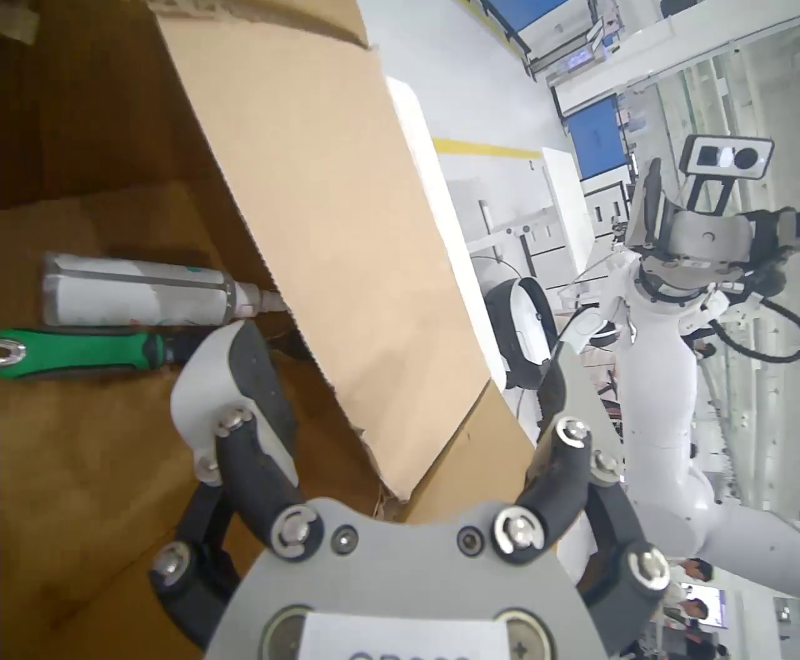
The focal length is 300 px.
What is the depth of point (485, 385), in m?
0.221
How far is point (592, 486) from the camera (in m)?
0.079
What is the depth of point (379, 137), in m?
0.168
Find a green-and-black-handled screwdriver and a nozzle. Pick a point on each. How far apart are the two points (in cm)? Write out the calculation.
Green-and-black-handled screwdriver: pixel (82, 352), depth ≈ 15.2 cm
Nozzle: pixel (134, 296), depth ≈ 16.1 cm
Gap across the image ≈ 4.0 cm
Depth gap = 16.1 - 15.2 = 0.9 cm
Straight-line distance = √(gap across the image² + depth gap²) = √(4.0² + 0.9²) = 4.1 cm
